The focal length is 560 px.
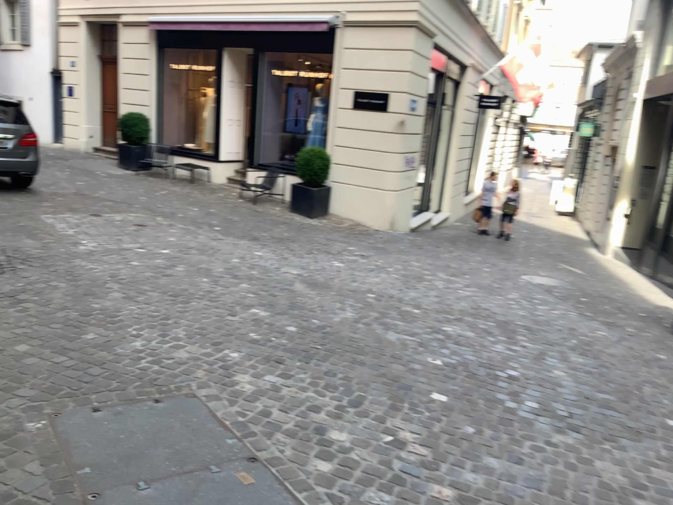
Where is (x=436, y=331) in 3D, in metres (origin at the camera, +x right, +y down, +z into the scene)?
(0.89, 0.66, 4.73)

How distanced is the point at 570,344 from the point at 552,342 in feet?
0.54

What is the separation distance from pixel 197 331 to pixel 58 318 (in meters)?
0.95

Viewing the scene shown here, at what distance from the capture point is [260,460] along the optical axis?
7.96 ft

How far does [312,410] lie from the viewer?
9.73 feet

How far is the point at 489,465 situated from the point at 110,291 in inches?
131

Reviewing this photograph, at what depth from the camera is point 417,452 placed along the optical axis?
2.66 m

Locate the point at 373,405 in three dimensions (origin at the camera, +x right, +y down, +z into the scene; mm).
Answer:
(236, 848, 3121)

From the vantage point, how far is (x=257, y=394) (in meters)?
3.08

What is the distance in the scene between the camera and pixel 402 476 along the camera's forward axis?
96.0 inches

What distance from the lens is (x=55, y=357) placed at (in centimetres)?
322

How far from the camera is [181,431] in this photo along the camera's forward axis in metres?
2.59

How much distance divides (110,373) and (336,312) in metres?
2.17

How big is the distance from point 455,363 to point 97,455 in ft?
8.22

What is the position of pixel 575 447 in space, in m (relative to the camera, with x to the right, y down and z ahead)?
(1.28, 1.01, 2.92)

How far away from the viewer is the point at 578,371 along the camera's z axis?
4215mm

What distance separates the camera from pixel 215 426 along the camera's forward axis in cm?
268
